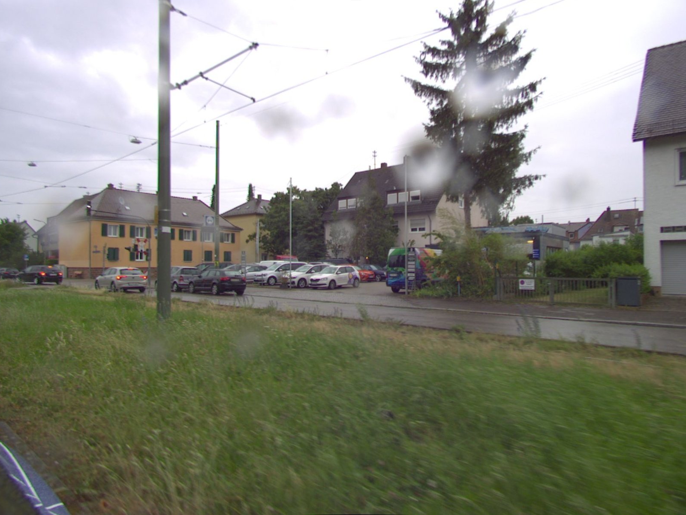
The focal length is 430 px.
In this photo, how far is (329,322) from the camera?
34.6 ft

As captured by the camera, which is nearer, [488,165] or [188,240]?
[488,165]

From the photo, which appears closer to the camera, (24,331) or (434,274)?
(24,331)

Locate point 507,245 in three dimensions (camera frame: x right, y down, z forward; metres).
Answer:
(7.99, -0.57, 20.47)

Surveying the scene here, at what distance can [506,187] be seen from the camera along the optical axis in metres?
19.8

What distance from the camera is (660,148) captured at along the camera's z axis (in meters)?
16.3

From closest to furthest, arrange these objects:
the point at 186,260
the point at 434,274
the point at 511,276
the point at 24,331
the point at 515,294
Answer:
the point at 24,331, the point at 511,276, the point at 515,294, the point at 434,274, the point at 186,260

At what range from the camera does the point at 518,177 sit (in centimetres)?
1969

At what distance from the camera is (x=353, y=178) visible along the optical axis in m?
57.1

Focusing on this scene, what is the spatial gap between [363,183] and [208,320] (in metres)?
47.0

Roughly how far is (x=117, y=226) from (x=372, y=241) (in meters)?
30.4

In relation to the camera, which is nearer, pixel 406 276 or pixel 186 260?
pixel 406 276

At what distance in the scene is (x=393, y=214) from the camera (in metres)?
45.5

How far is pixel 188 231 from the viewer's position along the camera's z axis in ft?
191

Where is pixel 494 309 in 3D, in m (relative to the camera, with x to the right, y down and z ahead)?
(5.60, 1.86, 15.51)

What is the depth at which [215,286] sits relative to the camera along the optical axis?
23.7 meters

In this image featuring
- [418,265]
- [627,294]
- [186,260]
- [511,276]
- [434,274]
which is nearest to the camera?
[627,294]

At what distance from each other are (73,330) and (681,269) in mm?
19645

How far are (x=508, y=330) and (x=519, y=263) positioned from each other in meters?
11.2

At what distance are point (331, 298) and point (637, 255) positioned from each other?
13.5 metres

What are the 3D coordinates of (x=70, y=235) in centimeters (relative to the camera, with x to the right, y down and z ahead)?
(-3317, -254, 5336)

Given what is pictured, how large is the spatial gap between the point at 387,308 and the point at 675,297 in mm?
10782

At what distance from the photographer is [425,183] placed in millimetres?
46538
